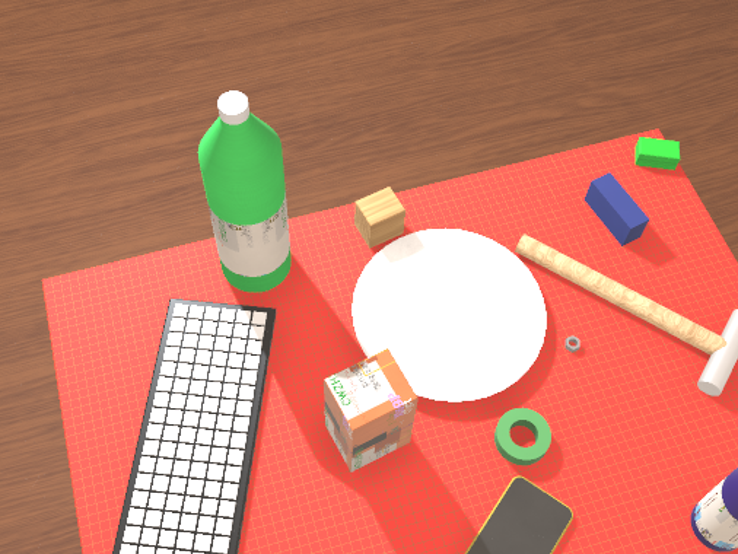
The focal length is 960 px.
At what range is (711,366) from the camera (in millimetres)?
1124

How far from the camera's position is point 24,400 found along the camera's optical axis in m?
2.014

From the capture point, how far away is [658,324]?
1157mm

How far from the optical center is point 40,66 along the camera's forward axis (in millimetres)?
2461

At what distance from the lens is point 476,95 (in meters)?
2.447

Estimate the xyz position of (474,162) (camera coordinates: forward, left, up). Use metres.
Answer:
(2.344, -0.257, 0.279)

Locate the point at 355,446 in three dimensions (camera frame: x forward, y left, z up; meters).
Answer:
(1.005, 0.015, -0.176)

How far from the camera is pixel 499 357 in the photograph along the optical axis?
1.137 meters

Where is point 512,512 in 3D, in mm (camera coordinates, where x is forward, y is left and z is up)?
(1050, -153, -252)

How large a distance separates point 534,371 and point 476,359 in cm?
6.9

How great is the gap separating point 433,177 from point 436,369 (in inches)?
48.92

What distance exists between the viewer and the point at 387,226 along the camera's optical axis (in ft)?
3.902

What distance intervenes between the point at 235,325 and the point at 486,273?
31.4cm

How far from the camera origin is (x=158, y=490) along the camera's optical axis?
1.041 meters

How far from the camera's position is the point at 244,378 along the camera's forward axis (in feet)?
3.628
